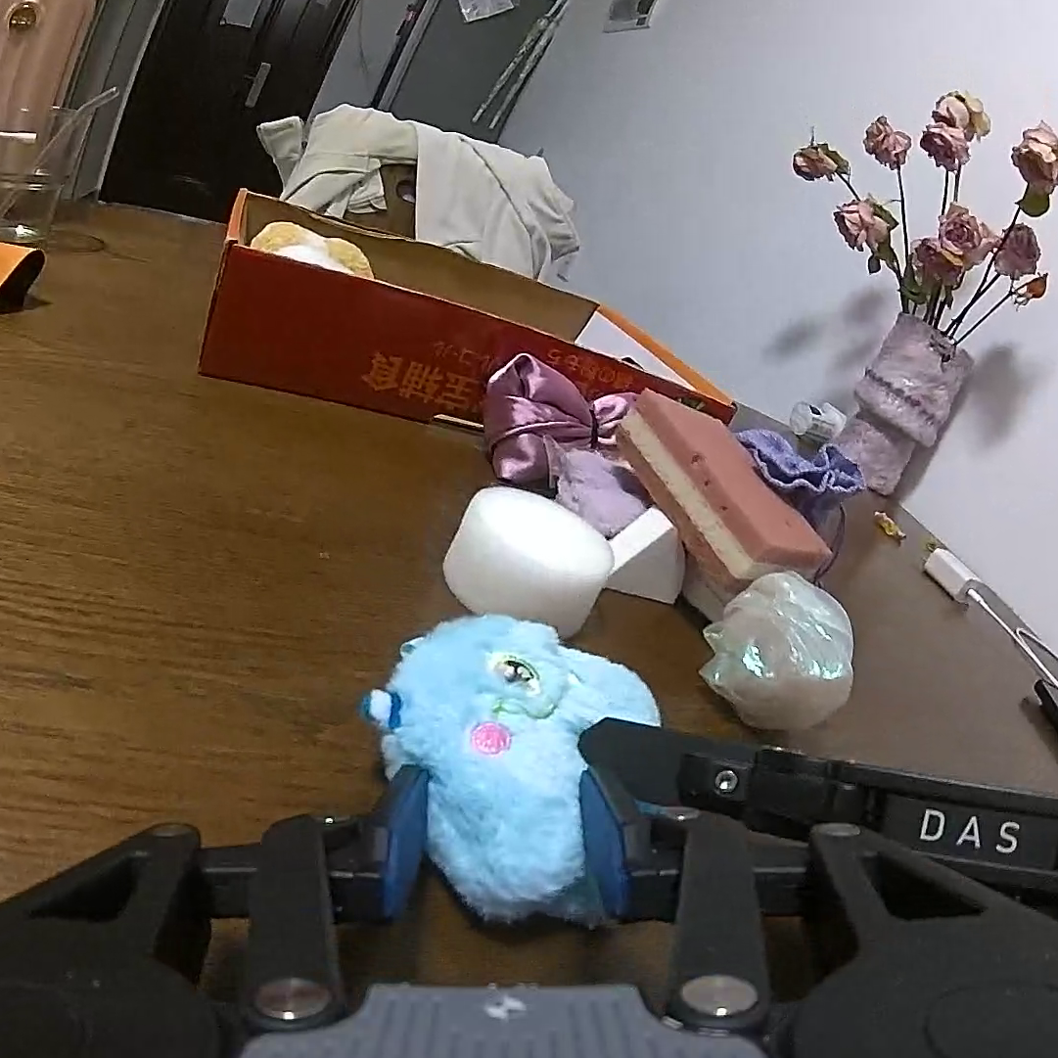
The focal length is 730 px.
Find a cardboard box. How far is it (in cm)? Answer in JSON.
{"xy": [410, 343], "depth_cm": 36.1}
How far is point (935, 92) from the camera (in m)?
0.859
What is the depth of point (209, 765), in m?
0.164
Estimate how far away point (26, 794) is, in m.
0.133
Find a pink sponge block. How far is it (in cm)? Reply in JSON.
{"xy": [693, 466], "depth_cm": 30.8}
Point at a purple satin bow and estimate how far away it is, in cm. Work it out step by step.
Pixel: (535, 409)
Endpoints: (483, 404), (596, 449)
Apparent span = √((596 − 483)² + (449 − 404)²) = 122 px
Physical span ≈ 6.5 cm
Distance from the camera = focal length × physical span / apparent span = 730 × 6.5 / 122 = 38.9 cm
